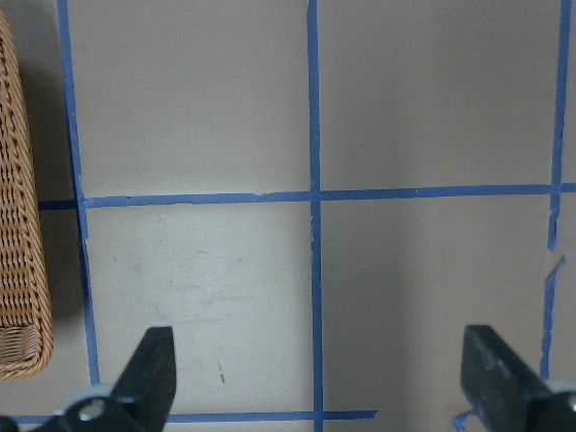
1. Need depth of point column 529, row 173 from the camera. (Unit: inches) Round it. Digits only.
19
2. What depth does the camera see point column 414, row 170 at (inches)? Round it. Digits only.
19
3. What's the range from the camera to point column 385, row 240 (inches)? Round it. Digits only.
19
4. What distance separates point column 342, row 75 from the camera (inches)? Round it. Digits only.
18
